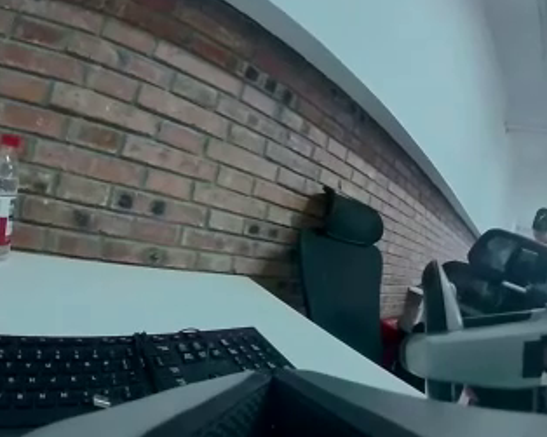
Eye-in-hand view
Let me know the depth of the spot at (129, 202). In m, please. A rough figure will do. 0.55 m.
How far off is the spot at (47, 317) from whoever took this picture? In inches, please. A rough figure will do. 11 in.
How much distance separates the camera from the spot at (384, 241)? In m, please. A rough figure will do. 1.29 m.
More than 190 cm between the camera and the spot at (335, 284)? No.
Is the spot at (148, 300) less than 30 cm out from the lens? No.
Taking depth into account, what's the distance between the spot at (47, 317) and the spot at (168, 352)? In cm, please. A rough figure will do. 18 cm.
